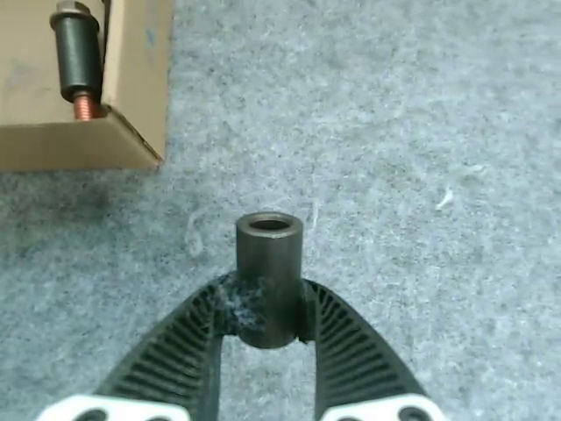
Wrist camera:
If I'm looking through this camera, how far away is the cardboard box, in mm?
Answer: About 140 millimetres from the camera.
